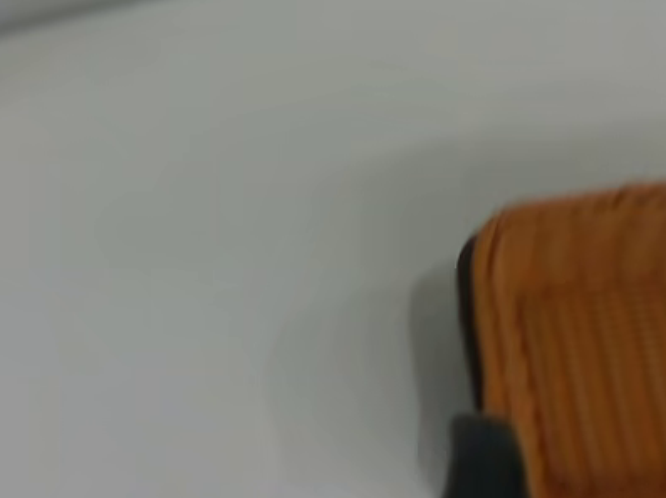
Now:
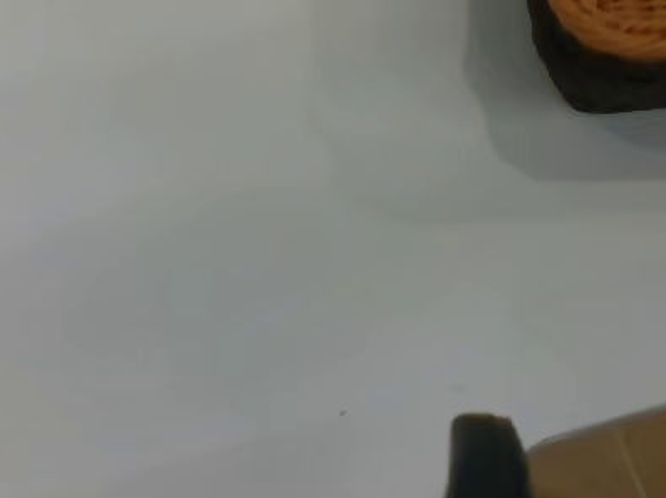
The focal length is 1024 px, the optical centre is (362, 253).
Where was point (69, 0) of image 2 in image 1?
[35, 416]
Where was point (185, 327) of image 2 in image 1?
out of view
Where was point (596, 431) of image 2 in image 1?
out of view
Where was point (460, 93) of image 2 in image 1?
[408, 492]
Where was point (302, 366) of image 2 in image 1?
out of view
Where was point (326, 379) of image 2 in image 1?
out of view
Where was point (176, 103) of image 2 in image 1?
out of view
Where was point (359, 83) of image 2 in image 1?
[316, 487]
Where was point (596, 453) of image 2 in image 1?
out of view
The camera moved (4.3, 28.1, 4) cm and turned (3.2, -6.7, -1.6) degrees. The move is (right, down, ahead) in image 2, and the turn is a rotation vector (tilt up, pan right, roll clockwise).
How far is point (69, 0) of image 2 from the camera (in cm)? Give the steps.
Same point in image 1: (35, 416)
Lens distortion: small
Corrected for the turn = (35, 416) rotated by (-3.2, 6.7, 1.6) degrees = (155, 462)
Disparity in y = 462 - 0 = 462 px
Pixels from centre = 462 - 253 = 209 px
Depth = (focal length * move down - pixels from centre * move ahead) / disparity = (1024 * 28.1 - 209 * 4) / 462 = (28774.4 - 836) / 462 = 27938.4 / 462 = 60.5 cm
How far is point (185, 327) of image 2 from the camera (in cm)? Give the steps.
Same point in image 1: out of view, so can't triangulate
Estimated depth: about 53.9 cm
